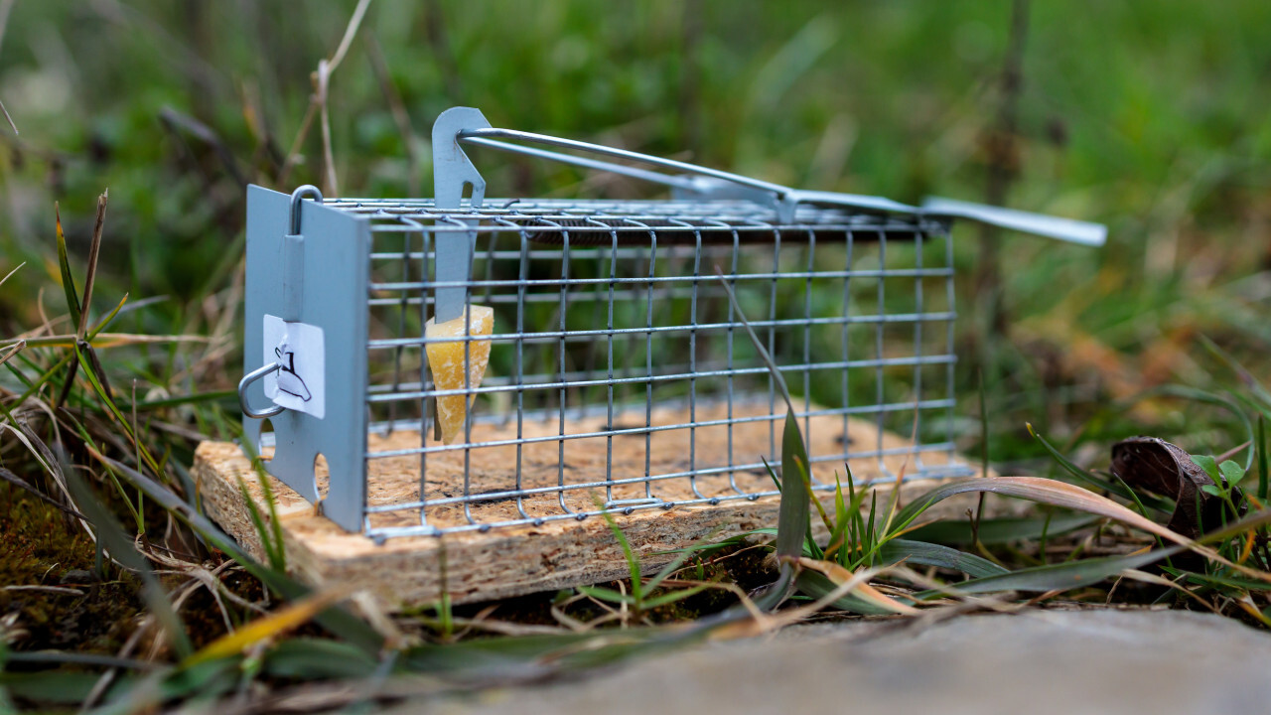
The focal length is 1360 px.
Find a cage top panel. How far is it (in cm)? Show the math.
Location: (625, 218)
Endpoints: (325, 204), (939, 224)
Span in the image = √((939 - 325)² + (224 - 204)²) = 614 px
Physical span ≈ 13.4 cm
Distance from the camera = focal length · physical span / span in the image = 1360 · 13.4 / 614 = 29.7 cm
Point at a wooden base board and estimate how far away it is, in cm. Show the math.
Location: (529, 542)
Endpoints: (236, 536), (1006, 503)
Span in the image = √((1006 - 236)² + (536 - 503)²) = 771 px
Physical span ≈ 15.4 cm
Distance from the camera = focal length · physical span / span in the image = 1360 · 15.4 / 771 = 27.2 cm
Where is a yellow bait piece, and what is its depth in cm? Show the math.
Location: (455, 365)
Endpoints: (446, 443), (473, 306)
Span in the image = √((473 - 446)² + (443 - 306)²) = 140 px
Physical span ≈ 2.8 cm
Distance from the camera = focal length · physical span / span in the image = 1360 · 2.8 / 140 = 27.2 cm
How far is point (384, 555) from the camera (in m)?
0.25
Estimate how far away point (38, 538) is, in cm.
28.4
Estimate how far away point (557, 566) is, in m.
0.27
